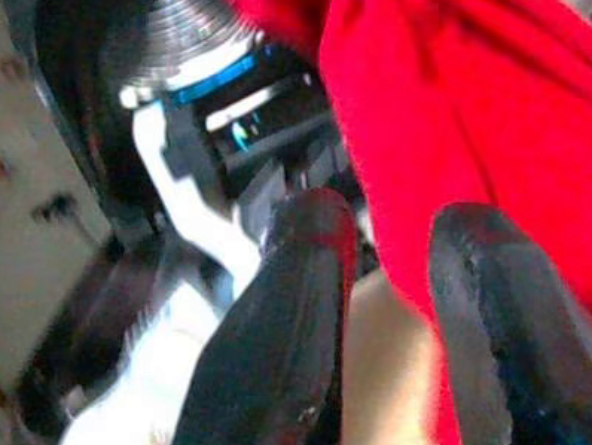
sensor-to-pixel column 281, row 124 distance ... 0.830 metres
pixel column 533, row 421 vs pixel column 256, row 276 farther ... pixel column 256, row 276
pixel column 441, row 229/pixel column 336, row 381 farther from lens ... pixel column 441, row 229
